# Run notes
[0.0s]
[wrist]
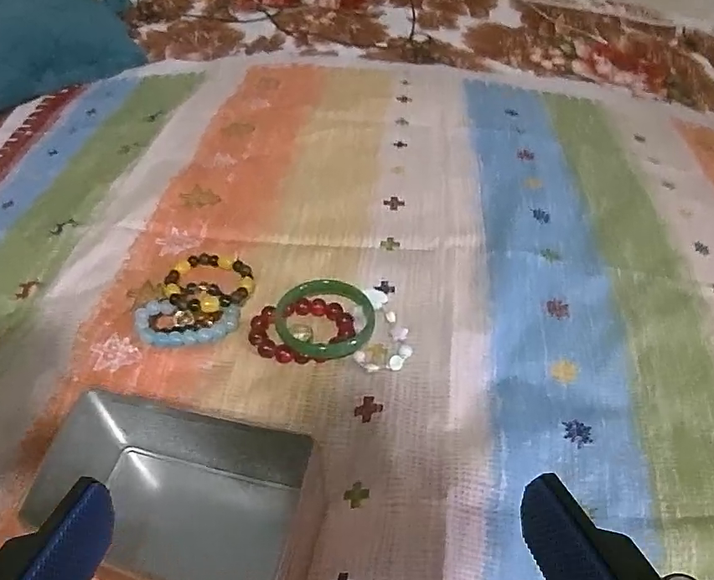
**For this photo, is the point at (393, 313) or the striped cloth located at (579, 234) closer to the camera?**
The point at (393, 313) is in front.

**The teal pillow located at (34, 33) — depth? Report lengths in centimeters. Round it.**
It's roughly 70 cm from the lens.

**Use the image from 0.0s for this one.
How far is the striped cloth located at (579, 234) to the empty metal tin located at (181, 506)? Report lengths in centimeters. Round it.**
I get 41 cm.

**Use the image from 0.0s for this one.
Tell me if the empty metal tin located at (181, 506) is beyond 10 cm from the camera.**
yes

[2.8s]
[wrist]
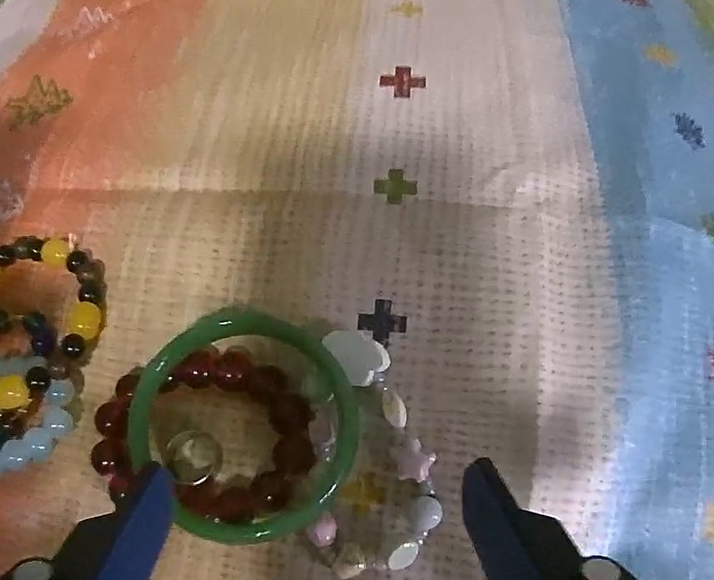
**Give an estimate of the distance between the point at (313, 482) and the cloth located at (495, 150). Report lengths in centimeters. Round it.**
It's about 14 cm.

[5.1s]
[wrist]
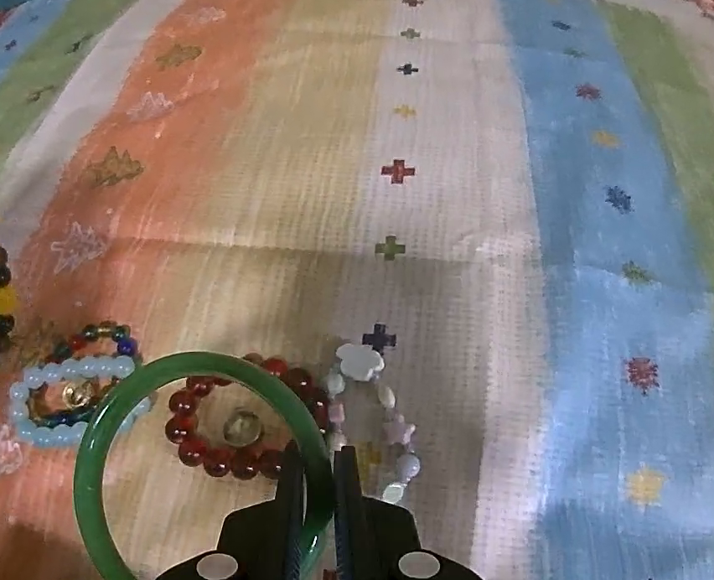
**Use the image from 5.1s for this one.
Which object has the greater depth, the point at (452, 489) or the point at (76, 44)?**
Farther: the point at (76, 44)

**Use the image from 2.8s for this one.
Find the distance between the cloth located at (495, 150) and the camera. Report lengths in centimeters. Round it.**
The camera is 20 cm from the cloth located at (495, 150).

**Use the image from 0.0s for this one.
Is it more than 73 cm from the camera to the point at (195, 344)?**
no

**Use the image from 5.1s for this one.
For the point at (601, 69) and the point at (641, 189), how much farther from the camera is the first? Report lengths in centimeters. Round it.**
The point at (601, 69) sits 8 cm further back.

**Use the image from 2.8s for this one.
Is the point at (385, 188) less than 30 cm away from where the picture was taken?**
yes

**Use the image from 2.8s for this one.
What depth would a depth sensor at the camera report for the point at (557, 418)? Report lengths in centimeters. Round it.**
It's about 15 cm away.

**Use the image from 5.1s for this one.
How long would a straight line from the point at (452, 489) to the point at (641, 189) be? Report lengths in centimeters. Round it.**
The distance is about 23 cm.

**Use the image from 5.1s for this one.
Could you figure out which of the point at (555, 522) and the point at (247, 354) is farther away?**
The point at (247, 354), I'd say.

